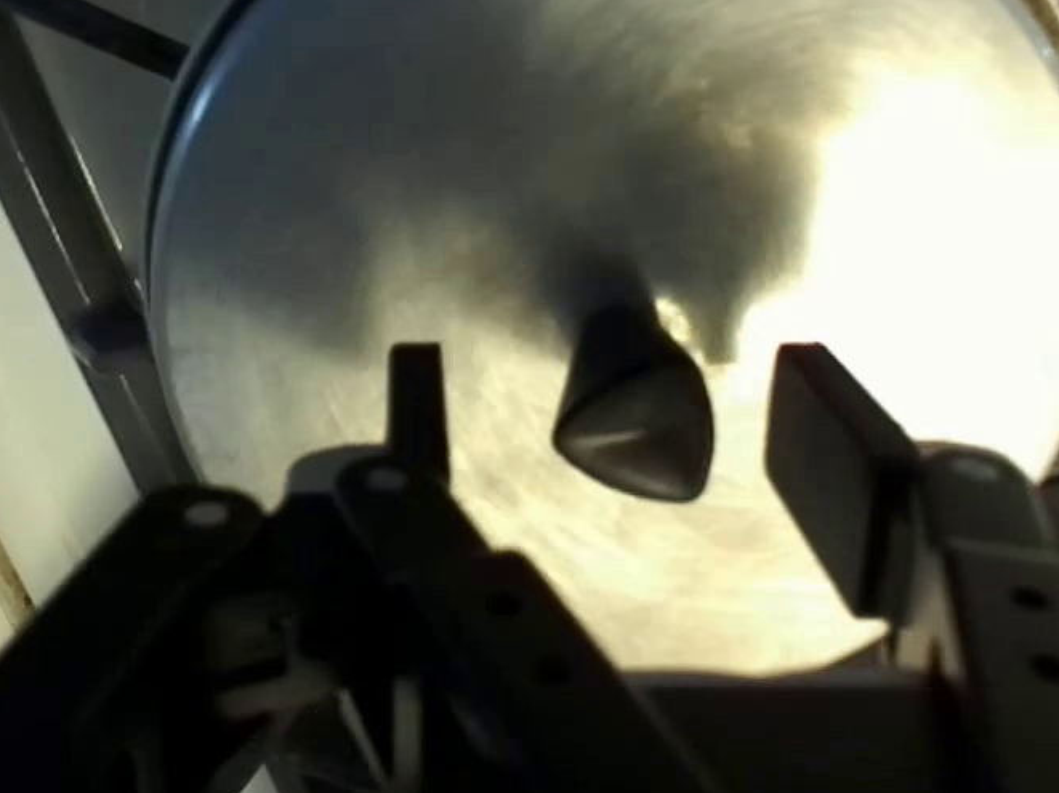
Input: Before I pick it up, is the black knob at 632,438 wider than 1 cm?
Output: Yes
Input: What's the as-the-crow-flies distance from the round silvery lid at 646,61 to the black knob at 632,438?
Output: 5.4 cm
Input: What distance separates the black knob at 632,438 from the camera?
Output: 16.1 cm
